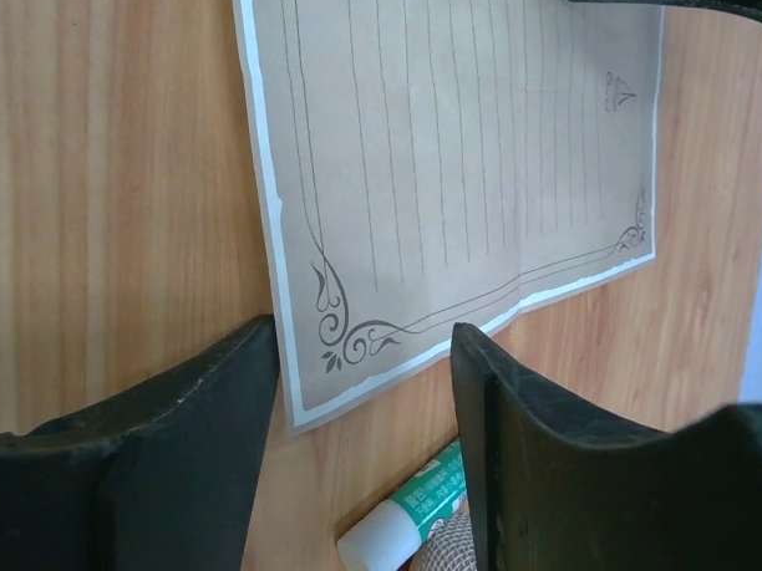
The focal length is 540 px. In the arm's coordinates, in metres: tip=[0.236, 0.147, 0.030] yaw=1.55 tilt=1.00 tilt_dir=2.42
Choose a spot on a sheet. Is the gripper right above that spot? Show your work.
Sheet: at (452, 91)
Where the gripper would land: (317, 320)
Gap right in the picture ≈ 0.060 m
Gap up in the picture ≈ 0.073 m
Picture right, in the arm's axes = (cos(yaw), sin(yaw)) = (cos(1.55), sin(1.55)) = (0.021, 1.000)
Picture up, in the arm's axes = (-sin(yaw), cos(yaw)) = (-1.000, 0.021)
Move = gap right * picture right + gap up * picture up = 0.060 * (0.021, 1.000) + 0.073 * (-1.000, 0.021) = (-0.072, 0.062) m
New position = tip + move = (0.236, 0.147) + (-0.072, 0.062) = (0.164, 0.209) m
Distance to move = sqrt((-0.072)^2 + 0.062^2) = 0.095 m
Lined up (within 0.02 m)? 0.095 >= 0.02, so no
